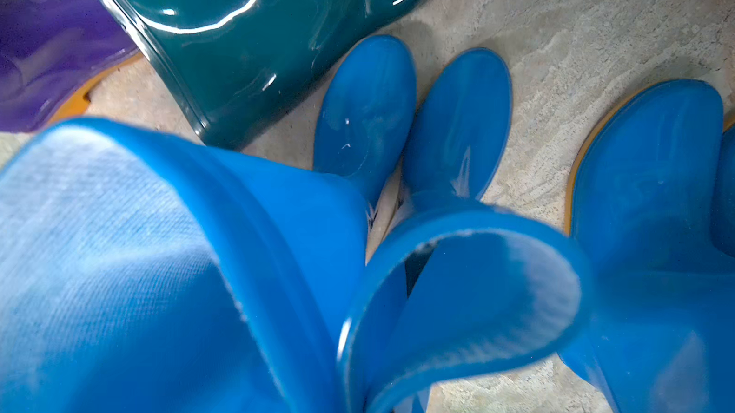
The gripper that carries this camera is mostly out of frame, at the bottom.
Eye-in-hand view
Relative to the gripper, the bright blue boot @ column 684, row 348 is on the right.
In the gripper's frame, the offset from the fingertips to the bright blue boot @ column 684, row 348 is 7.3 inches to the right, 1.9 inches down and 2.7 inches forward.
